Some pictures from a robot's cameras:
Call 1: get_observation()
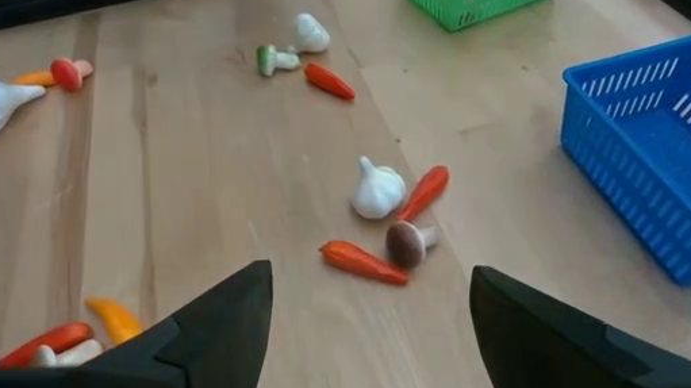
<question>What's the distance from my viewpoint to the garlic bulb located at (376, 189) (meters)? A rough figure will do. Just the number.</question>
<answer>0.28</answer>
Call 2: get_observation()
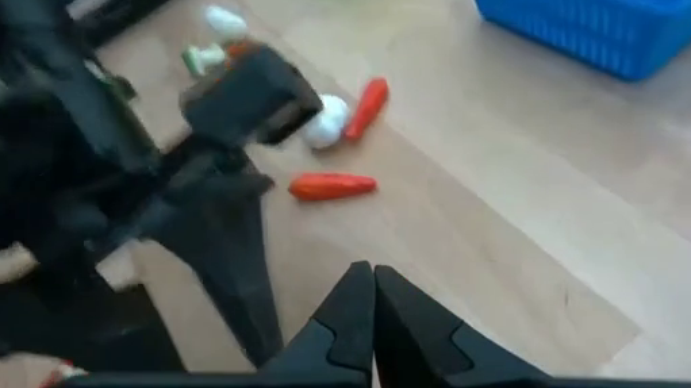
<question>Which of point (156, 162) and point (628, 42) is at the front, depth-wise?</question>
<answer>point (156, 162)</answer>
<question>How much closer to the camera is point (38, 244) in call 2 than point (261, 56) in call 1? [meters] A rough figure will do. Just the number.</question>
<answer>0.23</answer>
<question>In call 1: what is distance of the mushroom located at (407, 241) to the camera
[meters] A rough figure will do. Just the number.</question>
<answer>0.26</answer>
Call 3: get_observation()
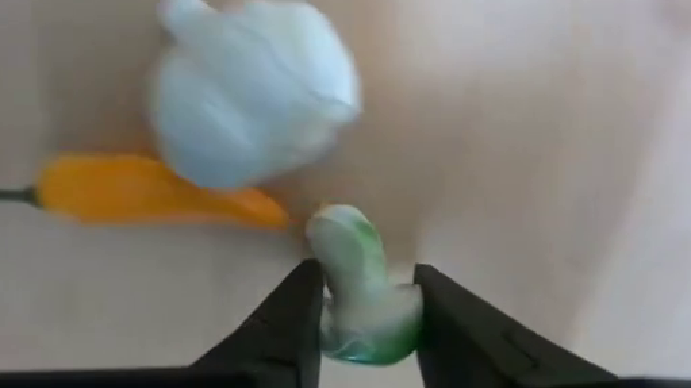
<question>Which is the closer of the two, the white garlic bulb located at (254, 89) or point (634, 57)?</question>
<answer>white garlic bulb located at (254, 89)</answer>
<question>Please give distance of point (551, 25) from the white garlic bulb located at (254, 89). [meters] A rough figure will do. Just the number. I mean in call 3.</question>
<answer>0.06</answer>
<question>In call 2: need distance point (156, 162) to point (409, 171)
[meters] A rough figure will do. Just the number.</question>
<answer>0.15</answer>
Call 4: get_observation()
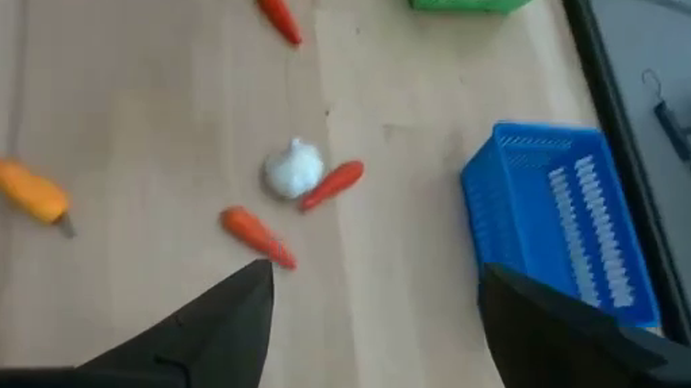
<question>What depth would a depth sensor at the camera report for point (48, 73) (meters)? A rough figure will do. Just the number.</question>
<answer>0.25</answer>
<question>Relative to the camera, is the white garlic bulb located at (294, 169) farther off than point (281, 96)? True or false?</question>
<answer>false</answer>
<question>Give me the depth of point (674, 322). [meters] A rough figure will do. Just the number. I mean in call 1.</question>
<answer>0.24</answer>
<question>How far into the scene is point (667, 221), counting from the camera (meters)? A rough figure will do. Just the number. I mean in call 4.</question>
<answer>1.83</answer>
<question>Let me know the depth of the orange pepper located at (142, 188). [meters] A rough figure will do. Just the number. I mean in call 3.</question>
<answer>0.09</answer>
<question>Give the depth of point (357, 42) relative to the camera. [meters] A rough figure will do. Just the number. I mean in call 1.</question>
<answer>0.41</answer>
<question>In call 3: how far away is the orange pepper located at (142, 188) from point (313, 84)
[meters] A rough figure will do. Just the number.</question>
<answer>0.04</answer>
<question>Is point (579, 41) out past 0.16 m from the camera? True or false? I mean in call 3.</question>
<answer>false</answer>
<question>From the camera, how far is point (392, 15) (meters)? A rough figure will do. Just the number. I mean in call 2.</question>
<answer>0.37</answer>
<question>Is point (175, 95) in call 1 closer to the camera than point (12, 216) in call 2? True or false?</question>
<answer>false</answer>
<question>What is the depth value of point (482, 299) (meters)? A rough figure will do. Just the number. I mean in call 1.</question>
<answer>0.10</answer>
